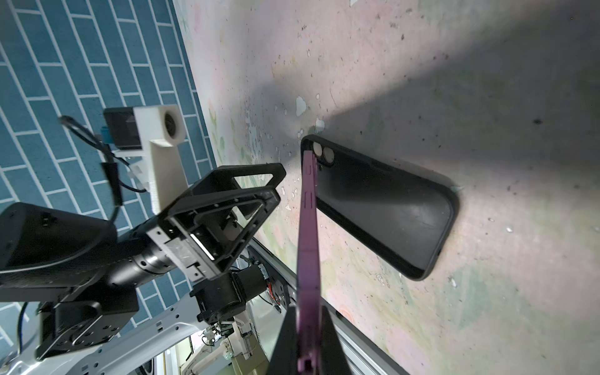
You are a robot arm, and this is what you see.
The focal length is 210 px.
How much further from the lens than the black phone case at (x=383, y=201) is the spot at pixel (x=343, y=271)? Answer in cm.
8 centimeters

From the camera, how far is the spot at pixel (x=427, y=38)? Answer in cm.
12 centimeters

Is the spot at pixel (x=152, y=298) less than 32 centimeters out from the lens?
no

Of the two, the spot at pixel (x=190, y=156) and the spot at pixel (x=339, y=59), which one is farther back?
the spot at pixel (x=190, y=156)

